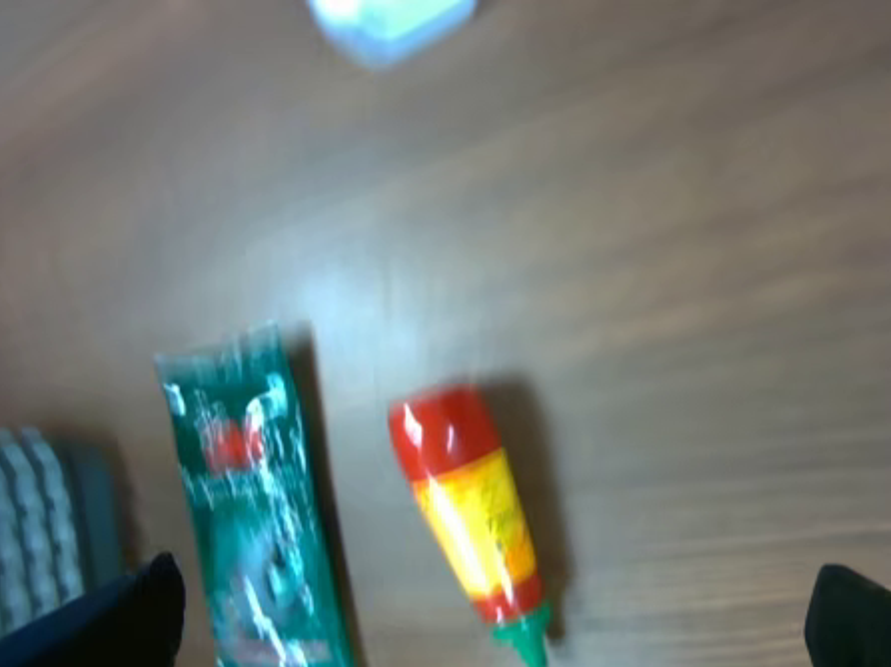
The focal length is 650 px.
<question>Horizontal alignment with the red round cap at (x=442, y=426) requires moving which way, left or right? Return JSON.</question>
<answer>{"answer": "left"}</answer>
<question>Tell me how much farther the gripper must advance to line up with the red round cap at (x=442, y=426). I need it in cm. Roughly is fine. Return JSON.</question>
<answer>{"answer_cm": 25}</answer>
